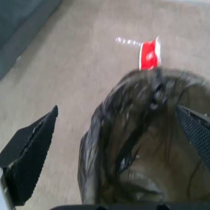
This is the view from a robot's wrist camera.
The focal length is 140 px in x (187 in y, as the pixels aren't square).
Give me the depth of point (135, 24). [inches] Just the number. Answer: 30.7
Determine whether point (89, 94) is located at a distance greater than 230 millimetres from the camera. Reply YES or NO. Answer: YES
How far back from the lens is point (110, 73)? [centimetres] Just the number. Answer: 58.2
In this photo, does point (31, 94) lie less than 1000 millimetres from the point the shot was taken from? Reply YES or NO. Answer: YES
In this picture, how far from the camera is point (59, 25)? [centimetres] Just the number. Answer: 73.6
